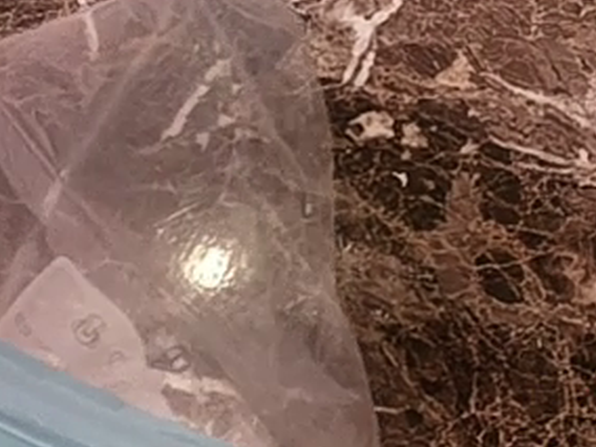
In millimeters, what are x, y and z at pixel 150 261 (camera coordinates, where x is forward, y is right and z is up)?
(257, -54, -14)

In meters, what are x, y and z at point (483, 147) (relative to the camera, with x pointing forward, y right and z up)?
(0.240, 0.063, 0.026)

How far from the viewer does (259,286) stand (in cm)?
24.4

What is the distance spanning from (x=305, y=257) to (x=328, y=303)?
0.059 feet

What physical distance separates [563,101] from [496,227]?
53mm

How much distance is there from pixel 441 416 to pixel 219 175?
115mm

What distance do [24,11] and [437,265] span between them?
222 mm

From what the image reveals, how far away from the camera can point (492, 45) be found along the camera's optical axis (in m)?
0.25

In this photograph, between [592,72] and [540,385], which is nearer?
[540,385]

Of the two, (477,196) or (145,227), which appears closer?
(477,196)

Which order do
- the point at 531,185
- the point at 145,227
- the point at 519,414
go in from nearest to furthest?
the point at 519,414
the point at 531,185
the point at 145,227

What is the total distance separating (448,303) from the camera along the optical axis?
227 mm

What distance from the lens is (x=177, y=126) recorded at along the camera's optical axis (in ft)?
0.89

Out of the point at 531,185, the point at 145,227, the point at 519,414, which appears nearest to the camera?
the point at 519,414

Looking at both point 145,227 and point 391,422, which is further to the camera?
point 145,227

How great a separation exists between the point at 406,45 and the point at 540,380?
0.426 ft

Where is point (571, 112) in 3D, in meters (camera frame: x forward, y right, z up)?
(0.236, 0.095, 0.039)

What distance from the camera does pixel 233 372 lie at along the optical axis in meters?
0.24

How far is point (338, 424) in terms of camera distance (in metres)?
0.22

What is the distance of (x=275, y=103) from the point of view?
263mm

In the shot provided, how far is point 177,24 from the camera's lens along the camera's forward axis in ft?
0.94

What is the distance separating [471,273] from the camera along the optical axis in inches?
8.97

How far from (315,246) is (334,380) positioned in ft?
0.15
